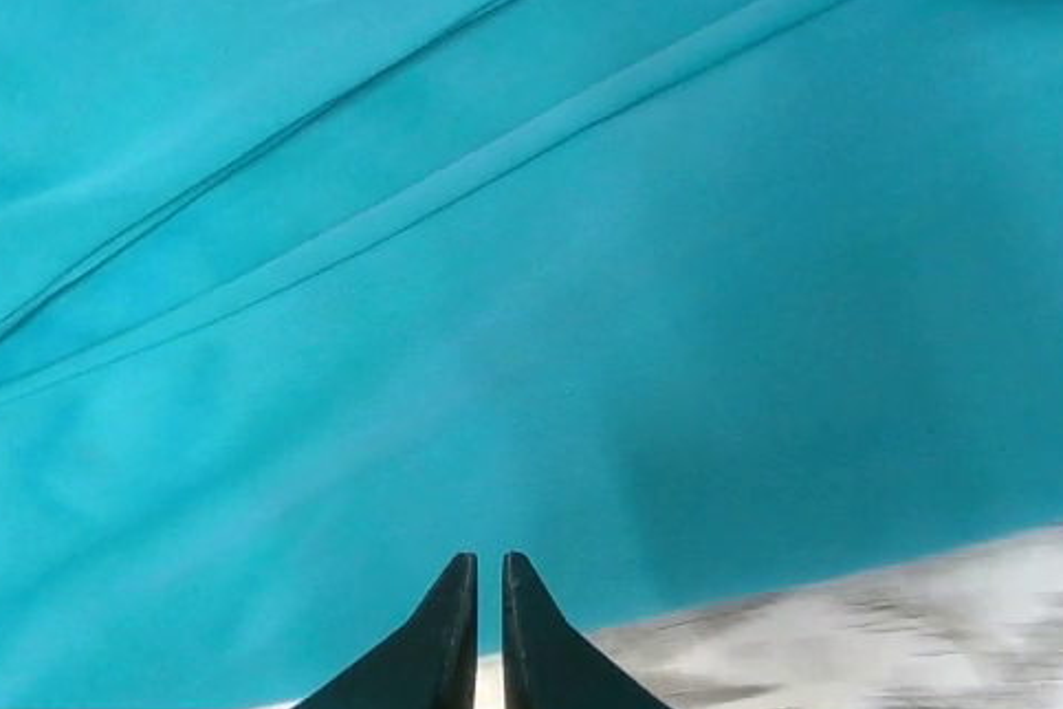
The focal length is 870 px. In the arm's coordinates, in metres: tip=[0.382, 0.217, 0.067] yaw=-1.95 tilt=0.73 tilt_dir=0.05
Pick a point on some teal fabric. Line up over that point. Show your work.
Teal fabric: at (254, 269)
Spot straight below the gripper: (561, 505)
Error right in the picture ≈ -0.076 m
Error up in the picture ≈ 0.050 m
Picture right, in the arm's axes = (cos(yaw), sin(yaw)) = (cos(-1.95), sin(-1.95)) = (-0.370, -0.929)
Picture up, in the arm's axes = (-sin(yaw), cos(yaw)) = (0.929, -0.370)
Move = error right × picture right + error up × picture up = -0.076 × (-0.370, -0.929) + 0.050 × (0.929, -0.370) = (0.075, 0.052) m
New position = tip + move = (0.382, 0.217) + (0.075, 0.052) = (0.457, 0.269) m
Distance to move = √(0.075² + 0.052²) = 0.091 m
Lined up already (within 0.02 m)? 0.091 ≥ 0.02, so no
